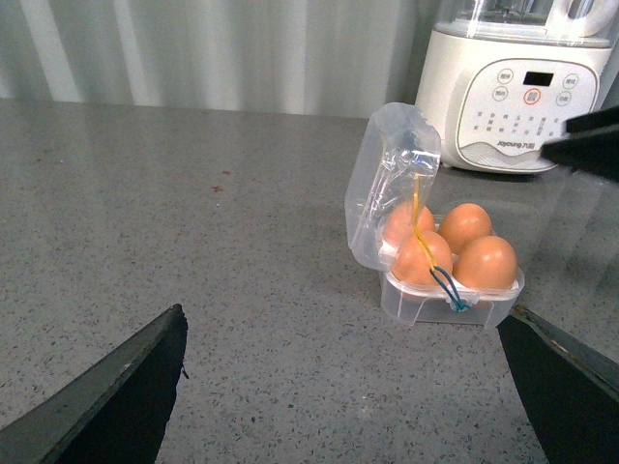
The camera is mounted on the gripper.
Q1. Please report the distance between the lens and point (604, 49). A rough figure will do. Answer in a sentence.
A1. The depth of point (604, 49) is 44 centimeters.

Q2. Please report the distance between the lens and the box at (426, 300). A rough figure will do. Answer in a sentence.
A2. The depth of the box at (426, 300) is 26 centimeters.

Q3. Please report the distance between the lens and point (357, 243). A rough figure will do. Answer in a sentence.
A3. The depth of point (357, 243) is 24 centimeters.

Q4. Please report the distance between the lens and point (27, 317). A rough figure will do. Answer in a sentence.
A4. The depth of point (27, 317) is 27 centimeters.

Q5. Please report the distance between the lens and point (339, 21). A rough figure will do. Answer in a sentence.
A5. The depth of point (339, 21) is 65 centimeters.

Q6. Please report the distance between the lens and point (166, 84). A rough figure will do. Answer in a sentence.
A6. The depth of point (166, 84) is 71 centimeters.

